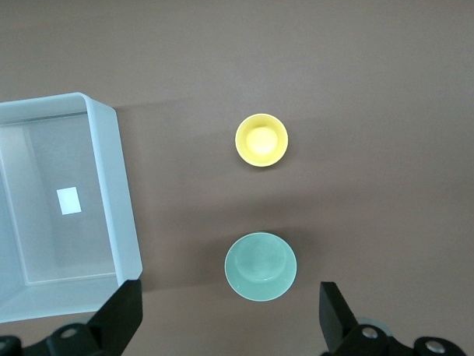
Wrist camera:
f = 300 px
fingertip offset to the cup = 28 mm to the right, 85 mm up, 364 mm forward
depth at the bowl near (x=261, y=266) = 554 mm
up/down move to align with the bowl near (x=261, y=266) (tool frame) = 145 mm down
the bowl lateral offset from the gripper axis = 27 mm to the right
